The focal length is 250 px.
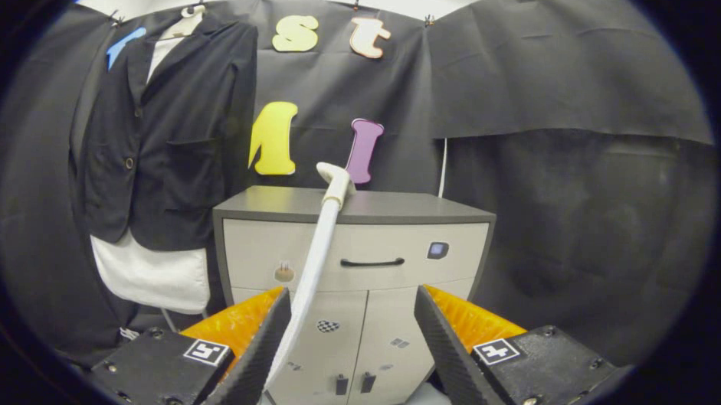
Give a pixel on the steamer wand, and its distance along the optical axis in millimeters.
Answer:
(317, 260), 312 millimeters

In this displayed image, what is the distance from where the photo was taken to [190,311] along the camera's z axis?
0.40m

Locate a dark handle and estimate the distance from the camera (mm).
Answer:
(372, 263), 415 mm

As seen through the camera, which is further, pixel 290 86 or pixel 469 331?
pixel 290 86

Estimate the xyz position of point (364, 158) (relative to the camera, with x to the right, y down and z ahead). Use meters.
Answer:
(0.016, -0.209, 1.018)

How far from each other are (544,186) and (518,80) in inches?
15.47

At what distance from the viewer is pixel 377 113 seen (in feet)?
3.21

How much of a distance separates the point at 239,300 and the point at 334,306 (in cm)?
17.9

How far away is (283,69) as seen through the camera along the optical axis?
0.81 m

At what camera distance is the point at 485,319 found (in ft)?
0.31

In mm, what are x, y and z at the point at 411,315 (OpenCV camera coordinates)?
(112, 283, 479)

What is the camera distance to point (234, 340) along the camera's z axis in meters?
0.08

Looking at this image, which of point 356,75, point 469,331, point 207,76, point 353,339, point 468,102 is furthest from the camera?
point 356,75

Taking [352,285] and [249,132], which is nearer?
[352,285]

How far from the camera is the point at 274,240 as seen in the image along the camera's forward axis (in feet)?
1.22

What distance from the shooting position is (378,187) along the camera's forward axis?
1.08 m

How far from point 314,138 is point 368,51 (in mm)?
523

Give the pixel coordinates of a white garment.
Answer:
(154, 279)

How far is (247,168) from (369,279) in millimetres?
392

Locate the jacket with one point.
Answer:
(165, 137)

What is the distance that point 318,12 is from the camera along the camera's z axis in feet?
2.58
